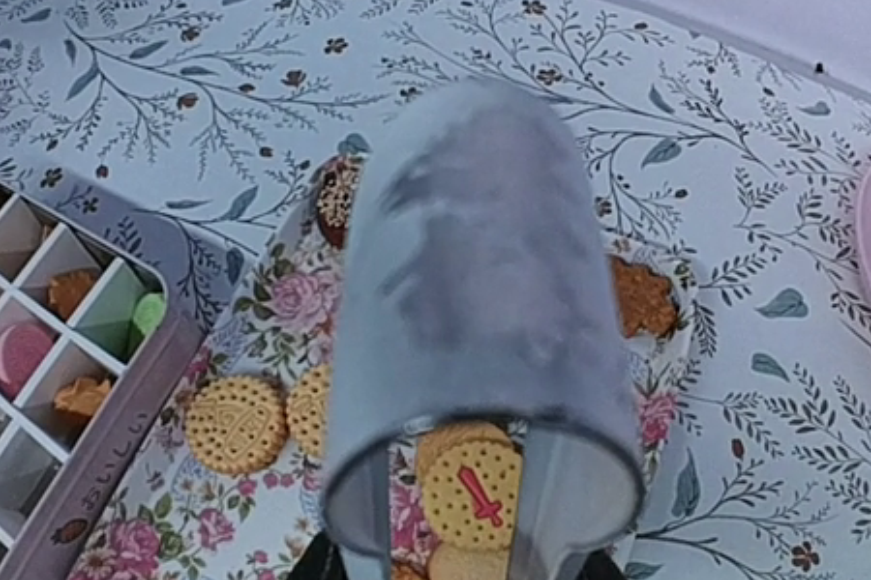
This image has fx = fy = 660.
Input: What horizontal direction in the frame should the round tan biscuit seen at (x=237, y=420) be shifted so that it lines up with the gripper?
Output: right
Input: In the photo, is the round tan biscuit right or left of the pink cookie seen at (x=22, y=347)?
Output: right
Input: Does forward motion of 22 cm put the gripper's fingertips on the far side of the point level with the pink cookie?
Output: yes
